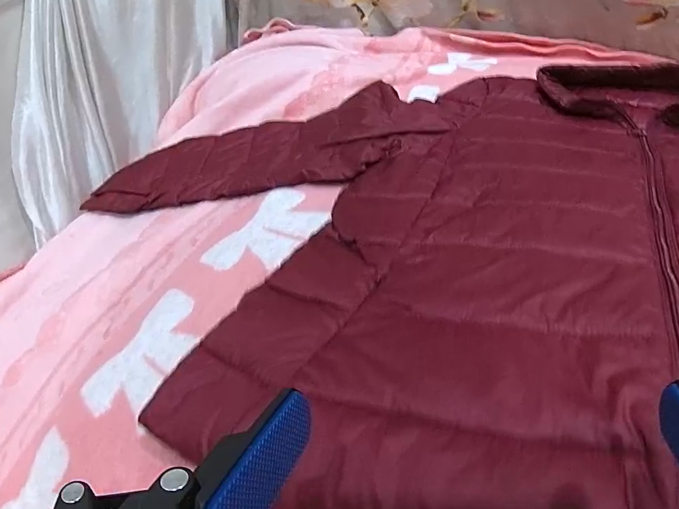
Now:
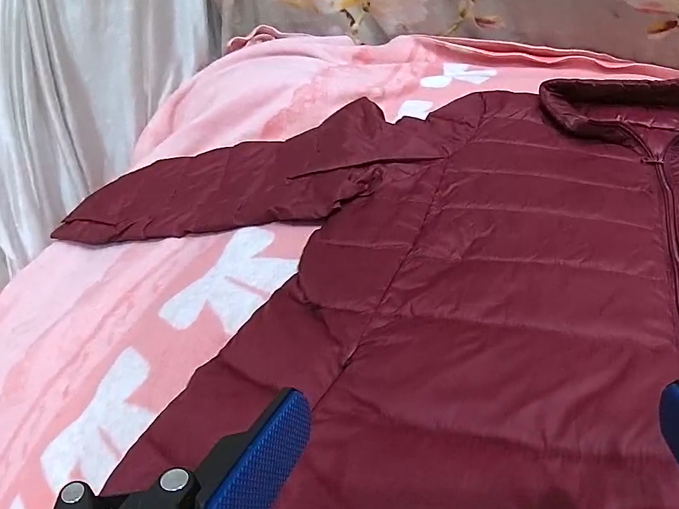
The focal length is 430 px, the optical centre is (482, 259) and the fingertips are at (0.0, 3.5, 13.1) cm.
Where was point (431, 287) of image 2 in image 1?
[447, 224]
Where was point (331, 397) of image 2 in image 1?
[369, 303]
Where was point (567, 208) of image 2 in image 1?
[561, 167]
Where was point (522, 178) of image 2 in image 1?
[522, 145]
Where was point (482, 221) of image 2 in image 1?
[489, 177]
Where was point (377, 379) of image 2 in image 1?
[410, 286]
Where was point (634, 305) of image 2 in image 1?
[619, 235]
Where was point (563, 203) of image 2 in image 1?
[558, 163]
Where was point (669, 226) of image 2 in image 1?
[650, 181]
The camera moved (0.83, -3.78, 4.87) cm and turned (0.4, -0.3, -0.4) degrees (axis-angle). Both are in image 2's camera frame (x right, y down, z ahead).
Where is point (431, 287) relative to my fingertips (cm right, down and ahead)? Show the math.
Same point in image 1: (447, 224)
Lens distortion: small
With the camera's turn undone = (447, 224) rotated by (-0.4, 0.3, 0.4) degrees = (450, 227)
Shift in y = 227 - 287 = -60 px
Pixels from centre = 227 - 259 = -32 px
Depth = (focal length * move down - pixels from centre * move ahead) / shift = (430 * (-3.78) - (-32) * 4.87) / (-60) = (-1625.4 - (-155.84)) / (-60) = -1469.56 / (-60) = 24.5 cm
Right of the camera = (x - centre x) * depth / focal length = (431 - 482) * 24.5 / 430 = -2.9 cm
Down from the camera = (y - centre y) * depth / focal length = (287 - 259) * 24.5 / 430 = 1.6 cm
From the fingertips = (right, down, depth) - fingertips = (-2.9, 1.6, 24.5) - (0.0, 3.5, 13.1) = (-2.9, -1.9, 11.4) cm
Is that point where the fingertips would close? no
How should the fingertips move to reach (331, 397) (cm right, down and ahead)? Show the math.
Same point in image 1: (369, 303)
Lens distortion: too large to triangulate
Estimated depth ~ 18.0 cm
Right of the camera ~ -6.9 cm
Down from the camera ~ 6.3 cm
From the fingertips = (right, down, depth) - fingertips = (-6.9, 6.3, 18.0) - (0.0, 3.5, 13.1) = (-6.9, 2.8, 4.9) cm
Is that point where the fingertips would close? no
